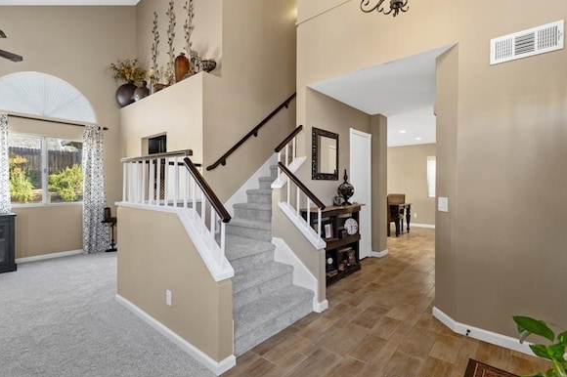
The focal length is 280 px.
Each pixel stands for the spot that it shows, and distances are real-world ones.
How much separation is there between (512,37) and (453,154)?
104cm

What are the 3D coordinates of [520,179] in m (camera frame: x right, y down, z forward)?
(1.97, -0.08, 2.40)

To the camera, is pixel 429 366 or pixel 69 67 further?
pixel 69 67

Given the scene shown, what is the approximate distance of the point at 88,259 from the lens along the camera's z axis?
5.06 meters

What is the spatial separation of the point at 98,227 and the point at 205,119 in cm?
351

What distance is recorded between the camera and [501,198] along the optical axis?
2.49 m

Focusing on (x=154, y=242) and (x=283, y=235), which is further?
(x=283, y=235)

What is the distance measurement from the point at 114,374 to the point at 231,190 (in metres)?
2.53

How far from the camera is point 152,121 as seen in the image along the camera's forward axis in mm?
4869

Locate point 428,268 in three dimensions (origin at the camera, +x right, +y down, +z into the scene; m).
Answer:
(2.36, 1.30, 4.70)

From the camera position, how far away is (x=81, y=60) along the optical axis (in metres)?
5.32

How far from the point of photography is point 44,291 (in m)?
3.56

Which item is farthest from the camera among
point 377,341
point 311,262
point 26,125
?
point 26,125

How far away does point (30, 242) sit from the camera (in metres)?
4.88

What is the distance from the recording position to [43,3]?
4.80 m

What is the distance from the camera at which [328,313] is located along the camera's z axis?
3.08m

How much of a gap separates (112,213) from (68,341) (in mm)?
3828

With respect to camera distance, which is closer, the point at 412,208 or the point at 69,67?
the point at 69,67

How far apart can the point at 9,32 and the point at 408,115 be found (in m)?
7.26

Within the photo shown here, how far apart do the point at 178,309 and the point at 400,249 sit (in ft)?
16.2

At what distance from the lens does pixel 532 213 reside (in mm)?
2365

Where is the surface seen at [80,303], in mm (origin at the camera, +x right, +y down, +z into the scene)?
(-2323, 1311, 3226)

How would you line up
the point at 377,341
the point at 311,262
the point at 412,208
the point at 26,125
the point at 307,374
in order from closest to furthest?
1. the point at 307,374
2. the point at 377,341
3. the point at 311,262
4. the point at 26,125
5. the point at 412,208
